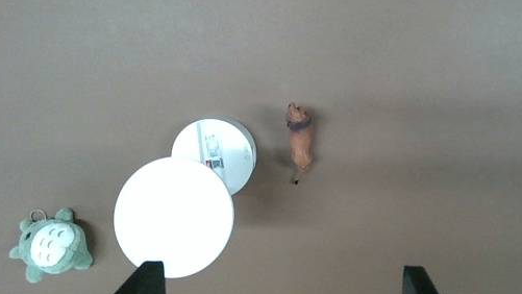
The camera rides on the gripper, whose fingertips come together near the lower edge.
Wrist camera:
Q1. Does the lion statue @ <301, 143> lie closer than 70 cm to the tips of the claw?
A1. yes

